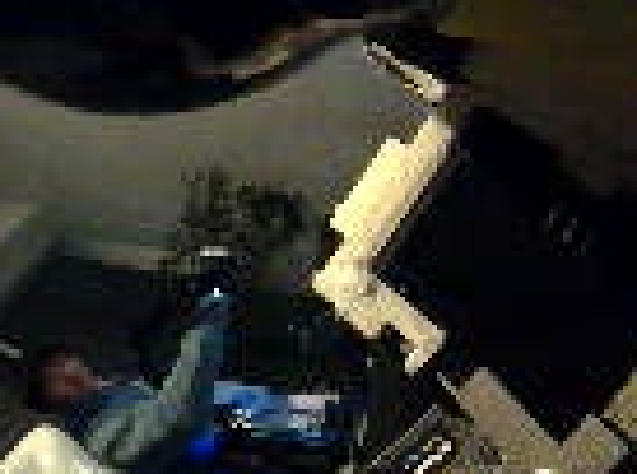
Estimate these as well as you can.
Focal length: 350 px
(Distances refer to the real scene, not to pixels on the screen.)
- Please estimate how far the spot at (39, 146) lies from the spot at (127, 206). Tell me briefly.
- The distance is about 0.80m.
- Please estimate how far the spot at (341, 123) lies from the spot at (11, 192). Tell me briefly.
- The distance is about 2.74m.
- Please estimate how far the spot at (290, 164) lies from the spot at (295, 248). Tell me briefly.
- The distance is about 0.65m.
- Could you estimate how far the spot at (290, 164) is from the camera? Tell me briefly.
- Approximately 2.01m.
- How far into the scene is the spot at (132, 243), counting from the camera? Tell me briefly.
- I'd say 2.57m.
- Which of the two, the spot at (39, 146) or the spot at (11, 192), is further from the camera? Tell me briefly.
- The spot at (11, 192), by depth.
- Can you tell if the spot at (127, 206) is more than 3.7m away from the camera? Return a boolean.
- False
- At what distance from the camera does the spot at (295, 248) appear? Tell me briefly.
- Looks like 2.43m.
